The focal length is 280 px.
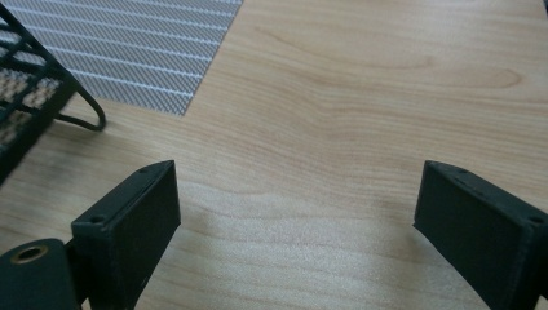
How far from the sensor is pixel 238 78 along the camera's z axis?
14.4 cm

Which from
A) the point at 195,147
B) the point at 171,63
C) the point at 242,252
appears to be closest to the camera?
the point at 242,252

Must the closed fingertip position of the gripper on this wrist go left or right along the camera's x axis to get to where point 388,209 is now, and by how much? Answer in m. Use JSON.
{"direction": "right", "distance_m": 0.037}

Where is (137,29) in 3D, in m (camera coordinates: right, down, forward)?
(-0.079, -0.074, 0.163)

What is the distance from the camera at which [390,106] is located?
13.4 centimetres

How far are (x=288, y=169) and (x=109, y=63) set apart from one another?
114mm

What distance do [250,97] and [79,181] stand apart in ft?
0.275

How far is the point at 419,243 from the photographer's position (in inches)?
4.11

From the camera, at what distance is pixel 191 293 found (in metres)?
0.098

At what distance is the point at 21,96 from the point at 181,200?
0.203 feet

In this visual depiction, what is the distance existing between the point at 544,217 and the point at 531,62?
13.5 cm

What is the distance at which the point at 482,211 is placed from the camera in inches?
2.53

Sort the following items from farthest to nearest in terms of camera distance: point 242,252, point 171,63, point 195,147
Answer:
1. point 171,63
2. point 195,147
3. point 242,252

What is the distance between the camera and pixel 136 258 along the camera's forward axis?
65mm

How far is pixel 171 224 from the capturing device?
8.3 centimetres

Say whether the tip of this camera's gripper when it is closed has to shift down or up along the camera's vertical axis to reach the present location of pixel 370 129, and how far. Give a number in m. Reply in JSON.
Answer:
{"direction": "up", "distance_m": 0.018}

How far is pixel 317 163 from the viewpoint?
12.1 centimetres

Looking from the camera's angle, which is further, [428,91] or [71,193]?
[428,91]

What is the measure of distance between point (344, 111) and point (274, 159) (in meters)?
0.042

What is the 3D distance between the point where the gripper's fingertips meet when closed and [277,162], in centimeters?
1.2

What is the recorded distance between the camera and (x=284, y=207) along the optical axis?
4.41 inches

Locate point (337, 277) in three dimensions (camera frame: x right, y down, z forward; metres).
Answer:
(0.023, 0.044, 0.100)

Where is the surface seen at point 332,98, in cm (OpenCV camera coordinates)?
(2.9, -2.7, 13.7)

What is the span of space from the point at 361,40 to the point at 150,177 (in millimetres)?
134

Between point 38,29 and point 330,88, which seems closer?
point 330,88

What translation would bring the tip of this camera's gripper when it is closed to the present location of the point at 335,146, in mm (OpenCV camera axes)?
(19, -10, 12)

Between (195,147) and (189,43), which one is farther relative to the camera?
(189,43)
